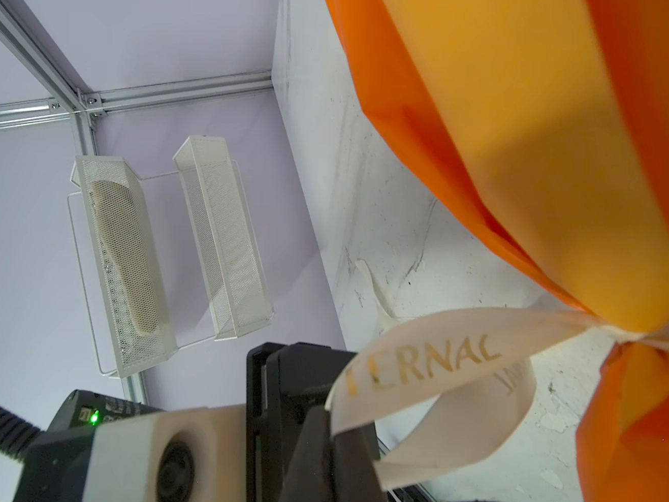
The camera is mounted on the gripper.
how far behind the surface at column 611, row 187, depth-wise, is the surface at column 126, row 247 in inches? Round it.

18

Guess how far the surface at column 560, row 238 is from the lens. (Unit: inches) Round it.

4

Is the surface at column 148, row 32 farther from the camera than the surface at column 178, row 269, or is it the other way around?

surface at column 178, row 269

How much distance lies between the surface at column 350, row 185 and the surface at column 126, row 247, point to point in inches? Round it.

15

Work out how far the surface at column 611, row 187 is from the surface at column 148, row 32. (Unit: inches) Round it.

27

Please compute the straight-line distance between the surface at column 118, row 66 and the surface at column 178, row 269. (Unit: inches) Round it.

15

